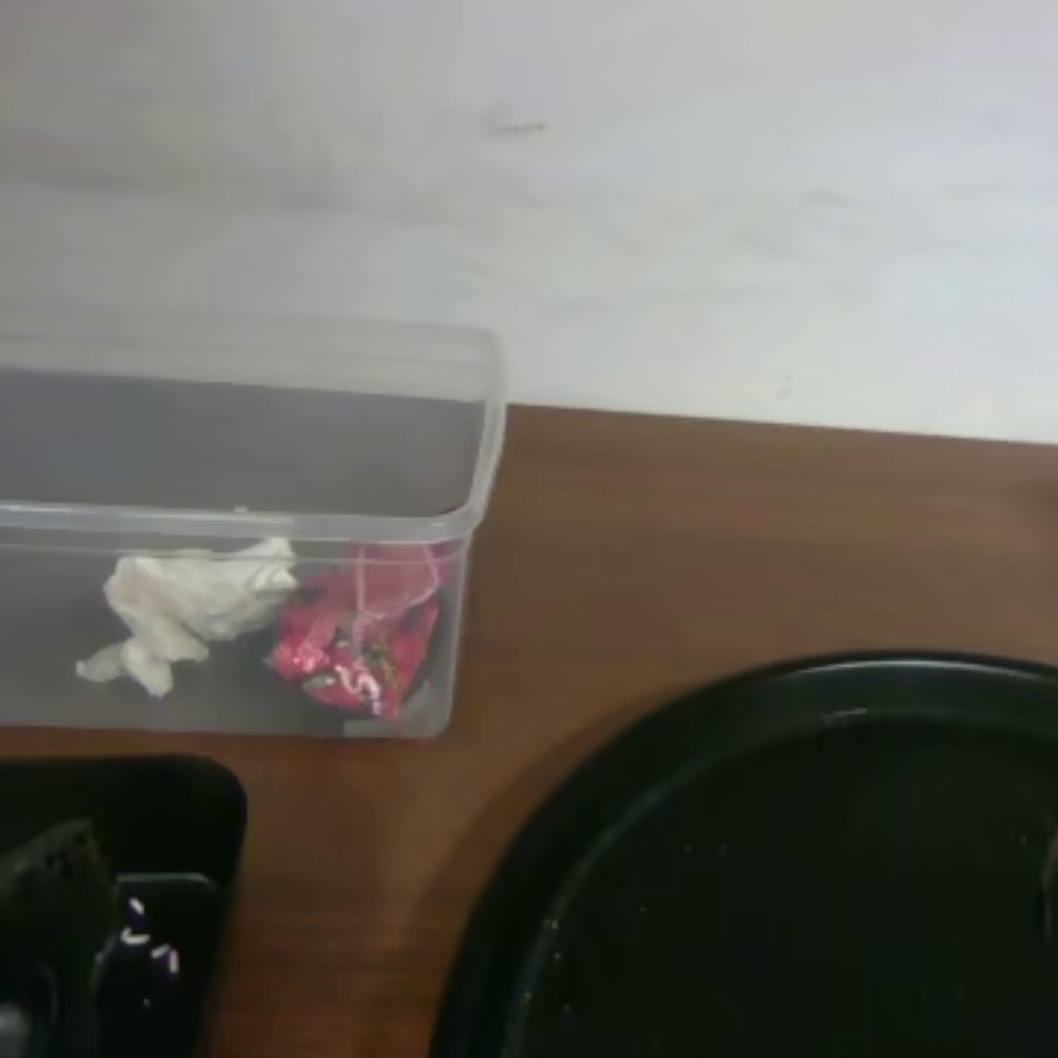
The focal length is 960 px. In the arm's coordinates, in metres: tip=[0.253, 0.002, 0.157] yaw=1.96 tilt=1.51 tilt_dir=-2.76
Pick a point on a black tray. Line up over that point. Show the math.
Black tray: pixel (765, 894)
Where the gripper would land: below the picture
Gap right in the picture ≈ 0.071 m
Gap up in the picture ≈ 0.136 m
Picture right, in the arm's axes = (cos(yaw), sin(yaw)) = (cos(1.96), sin(1.96)) = (-0.379, 0.925)
Picture up, in the arm's axes = (-sin(yaw), cos(yaw)) = (-0.925, -0.379)
Move = gap right · picture right + gap up · picture up = 0.071 · (-0.379, 0.925) + 0.136 · (-0.925, -0.379) = (-0.153, 0.014) m
New position = tip + move = (0.253, 0.002) + (-0.153, 0.014) = (0.100, 0.016) m
Length of the move = √((-0.153)² + 0.014²) = 0.154 m
Lined up already (within 0.02 m)? 0.154 ≥ 0.02, so no
